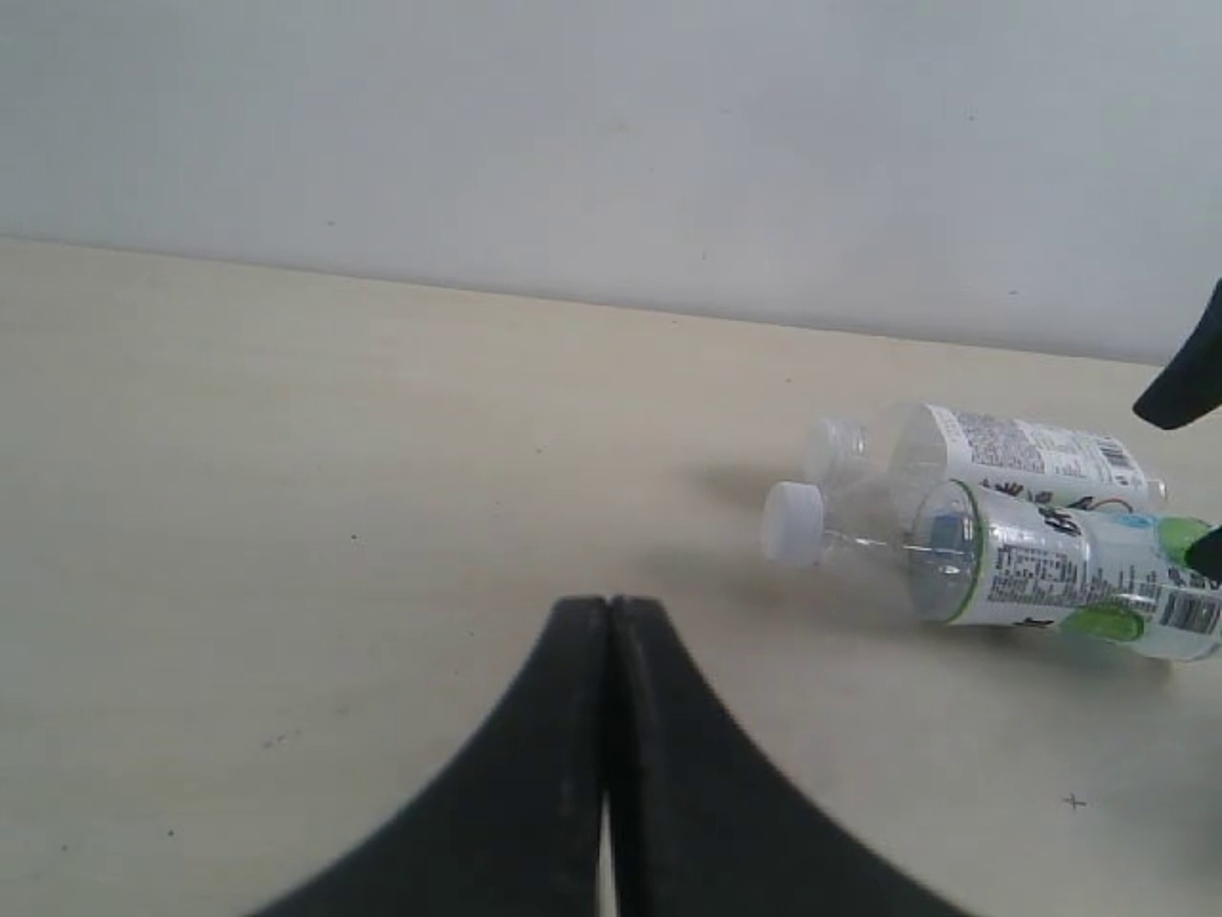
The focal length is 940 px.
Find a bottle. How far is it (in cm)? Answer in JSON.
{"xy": [982, 554], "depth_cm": 42.5}
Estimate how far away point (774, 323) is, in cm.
69.9
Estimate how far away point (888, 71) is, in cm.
59.0
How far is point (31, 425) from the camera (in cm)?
44.7
